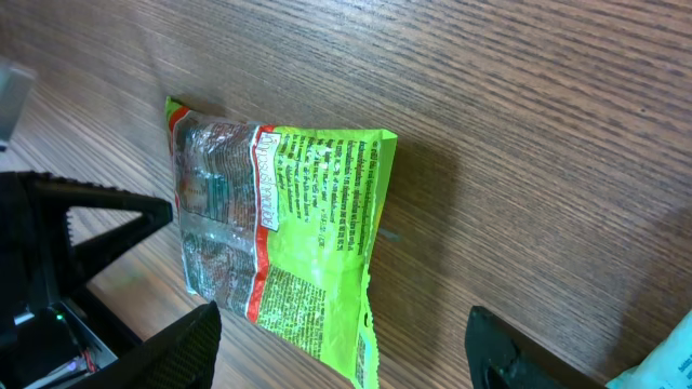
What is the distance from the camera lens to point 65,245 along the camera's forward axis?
0.192 metres

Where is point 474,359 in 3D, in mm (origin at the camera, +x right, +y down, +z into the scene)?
(34, 42, 89)

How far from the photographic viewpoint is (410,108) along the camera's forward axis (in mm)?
151

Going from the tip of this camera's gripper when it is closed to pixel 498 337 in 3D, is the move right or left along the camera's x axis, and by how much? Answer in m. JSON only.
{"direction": "right", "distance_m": 0.034}

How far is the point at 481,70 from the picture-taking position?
0.133 metres

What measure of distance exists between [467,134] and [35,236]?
0.711 ft

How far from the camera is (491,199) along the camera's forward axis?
0.146 meters

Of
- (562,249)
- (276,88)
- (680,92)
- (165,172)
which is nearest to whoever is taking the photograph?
(680,92)

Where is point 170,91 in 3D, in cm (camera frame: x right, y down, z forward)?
(-11.2, -6.6, 22.6)

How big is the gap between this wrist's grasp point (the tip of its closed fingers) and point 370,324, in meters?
0.068

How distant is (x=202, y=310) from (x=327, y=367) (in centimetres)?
17.2

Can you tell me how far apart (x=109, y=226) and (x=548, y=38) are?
1.205 ft

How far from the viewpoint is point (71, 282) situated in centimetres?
19.5

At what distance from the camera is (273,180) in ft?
0.539

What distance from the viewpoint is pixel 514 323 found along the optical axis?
0.516 feet

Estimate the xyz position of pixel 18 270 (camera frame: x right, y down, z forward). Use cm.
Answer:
(-16.3, 3.9, 17.5)

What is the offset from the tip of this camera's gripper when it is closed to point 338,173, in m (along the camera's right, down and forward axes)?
(-0.001, -0.043, 0.048)

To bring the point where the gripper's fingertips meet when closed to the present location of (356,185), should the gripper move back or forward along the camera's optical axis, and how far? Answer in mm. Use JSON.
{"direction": "forward", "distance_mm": 47}

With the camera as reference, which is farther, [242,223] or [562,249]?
[242,223]

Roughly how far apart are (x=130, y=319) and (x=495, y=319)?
0.404 meters

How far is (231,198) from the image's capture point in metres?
0.186

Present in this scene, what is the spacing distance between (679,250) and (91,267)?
278 millimetres

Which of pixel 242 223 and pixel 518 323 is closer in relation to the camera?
pixel 518 323

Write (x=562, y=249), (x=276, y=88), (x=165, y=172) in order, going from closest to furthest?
(x=562, y=249)
(x=276, y=88)
(x=165, y=172)

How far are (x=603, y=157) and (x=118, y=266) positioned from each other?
395 millimetres

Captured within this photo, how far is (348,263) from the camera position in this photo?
15.6 centimetres
